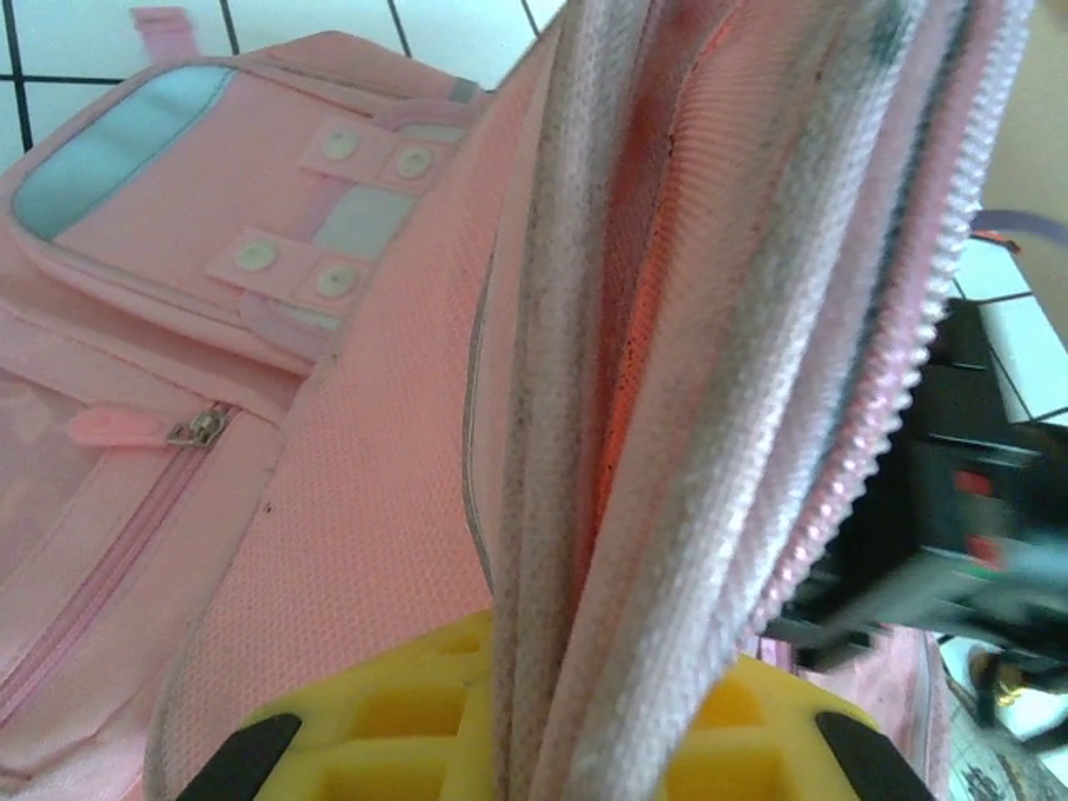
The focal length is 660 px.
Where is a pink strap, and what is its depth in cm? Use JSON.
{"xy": [164, 25], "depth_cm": 35.0}
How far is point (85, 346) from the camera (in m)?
0.266
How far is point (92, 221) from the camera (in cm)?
28.4
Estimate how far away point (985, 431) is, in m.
0.132
